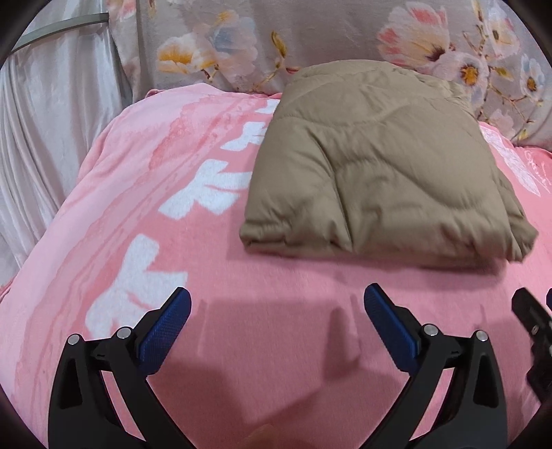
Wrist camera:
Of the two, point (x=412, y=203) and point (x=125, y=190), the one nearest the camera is point (x=412, y=203).
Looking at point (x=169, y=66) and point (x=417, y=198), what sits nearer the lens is point (x=417, y=198).
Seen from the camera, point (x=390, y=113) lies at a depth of 12 cm.
